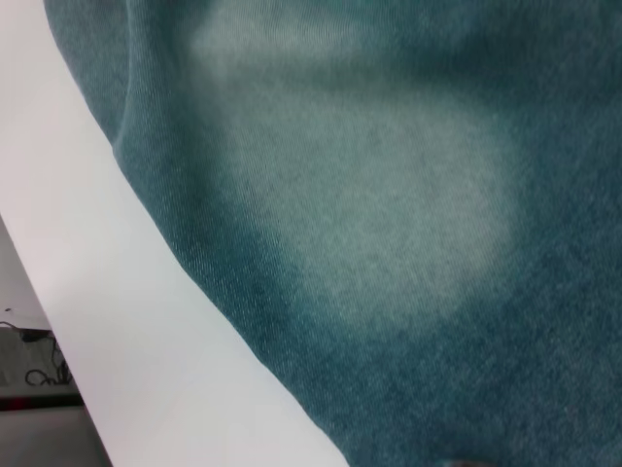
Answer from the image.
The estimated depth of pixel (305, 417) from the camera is 0.222 m.
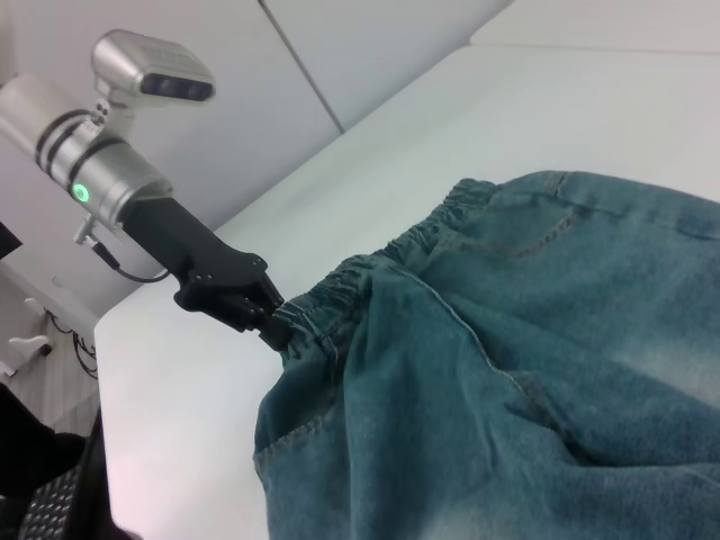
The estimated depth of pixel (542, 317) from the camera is 0.403 m.
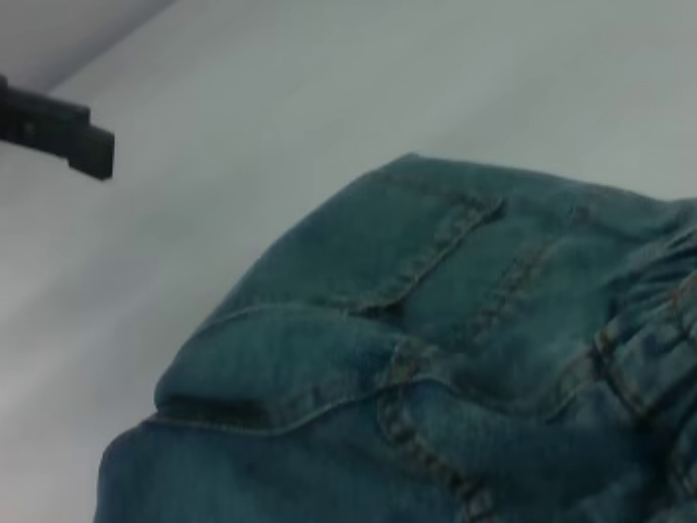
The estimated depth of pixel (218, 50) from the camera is 0.769 m.
